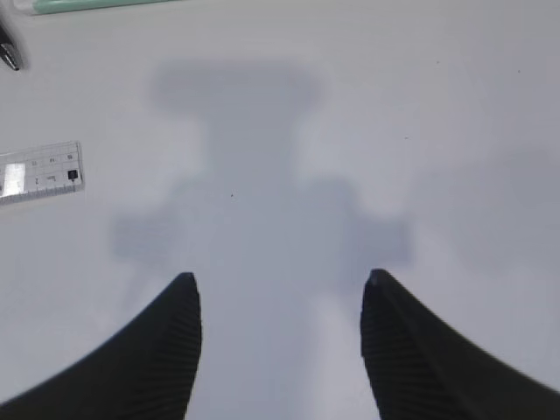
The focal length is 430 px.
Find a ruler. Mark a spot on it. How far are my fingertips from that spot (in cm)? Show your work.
Where the fingertips would meet: pixel (277, 283), depth: about 12.1 cm
Ruler: pixel (39, 171), depth: about 25.0 cm
Ahead = object depth - fingertip depth = 25.0 - 12.1 = 12.9 cm
Right of the fingertips: about -13.9 cm
Down from the fingertips: about -3.8 cm
Total distance = sqrt(ahead^2 + right^2 + down^2) = sqrt(12.9^2 + (-13.9)^2 + (-3.8)^2) = 19.3 cm
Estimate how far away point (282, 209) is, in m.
0.237
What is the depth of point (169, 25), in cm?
25.8
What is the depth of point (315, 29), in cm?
24.9
